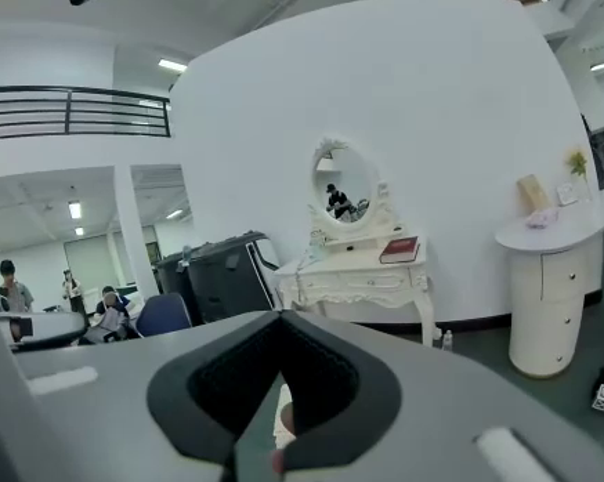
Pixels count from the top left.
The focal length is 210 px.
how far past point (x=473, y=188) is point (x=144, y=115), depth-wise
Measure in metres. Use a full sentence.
The depth of point (x=144, y=115) minus the depth of point (x=473, y=188) comes out to 1.17 m.
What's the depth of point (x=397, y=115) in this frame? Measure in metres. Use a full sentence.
The camera is separated from point (x=397, y=115) by 1.15 m.
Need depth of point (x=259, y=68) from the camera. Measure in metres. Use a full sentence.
The camera is separated from point (x=259, y=68) by 1.54 m.
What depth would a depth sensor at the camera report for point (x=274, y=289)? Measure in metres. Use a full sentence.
From where the picture was taken, point (x=274, y=289) is about 1.69 m away.
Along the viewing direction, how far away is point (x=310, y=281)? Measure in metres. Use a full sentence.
Looking through the camera, point (x=310, y=281) is about 1.36 m away.
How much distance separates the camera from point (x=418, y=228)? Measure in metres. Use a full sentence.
Point (x=418, y=228) has a depth from the camera of 1.30 m.
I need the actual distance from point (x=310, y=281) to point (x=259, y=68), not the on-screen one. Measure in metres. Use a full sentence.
distance from point (x=310, y=281) to point (x=259, y=68) is roughly 1.92 m
